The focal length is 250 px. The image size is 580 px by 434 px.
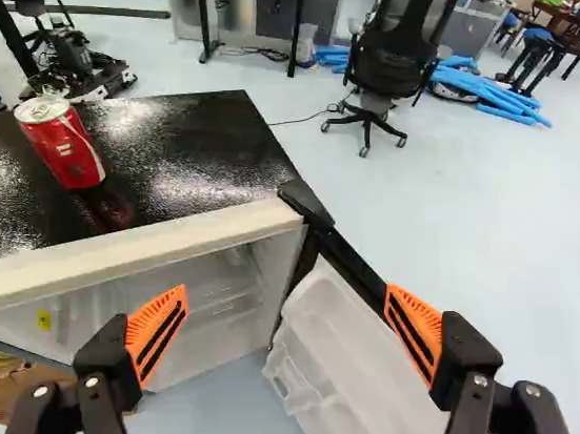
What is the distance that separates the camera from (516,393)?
0.098m

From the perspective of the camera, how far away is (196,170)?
397 millimetres

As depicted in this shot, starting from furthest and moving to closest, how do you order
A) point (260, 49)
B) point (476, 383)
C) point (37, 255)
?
1. point (260, 49)
2. point (37, 255)
3. point (476, 383)

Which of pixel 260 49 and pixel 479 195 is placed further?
pixel 260 49

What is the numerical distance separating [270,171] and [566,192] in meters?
2.619

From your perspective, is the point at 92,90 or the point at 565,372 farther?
the point at 92,90

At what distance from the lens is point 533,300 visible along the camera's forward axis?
127.6 centimetres

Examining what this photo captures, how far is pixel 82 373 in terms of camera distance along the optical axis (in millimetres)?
95

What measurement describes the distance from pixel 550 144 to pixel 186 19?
12.514 feet

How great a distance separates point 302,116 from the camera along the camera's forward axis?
2190mm

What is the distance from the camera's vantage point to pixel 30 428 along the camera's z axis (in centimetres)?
7.8

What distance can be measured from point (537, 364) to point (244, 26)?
11.371 feet

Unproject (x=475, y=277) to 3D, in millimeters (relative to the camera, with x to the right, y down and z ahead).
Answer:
(979, 325, 1324)

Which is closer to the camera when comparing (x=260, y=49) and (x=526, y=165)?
(x=526, y=165)

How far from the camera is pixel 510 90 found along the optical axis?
2.867 meters

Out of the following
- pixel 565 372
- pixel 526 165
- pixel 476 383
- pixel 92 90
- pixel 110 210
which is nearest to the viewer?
pixel 476 383

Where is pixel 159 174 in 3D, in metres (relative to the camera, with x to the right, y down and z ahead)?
(-0.197, -0.063, 0.380)

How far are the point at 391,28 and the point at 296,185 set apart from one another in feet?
5.609

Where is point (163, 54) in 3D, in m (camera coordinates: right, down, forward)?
(-1.274, -1.639, 2.607)

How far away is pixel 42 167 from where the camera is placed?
359mm

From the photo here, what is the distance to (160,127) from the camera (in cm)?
45.8

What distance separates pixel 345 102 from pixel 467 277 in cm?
162.2

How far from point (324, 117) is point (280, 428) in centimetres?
214.5
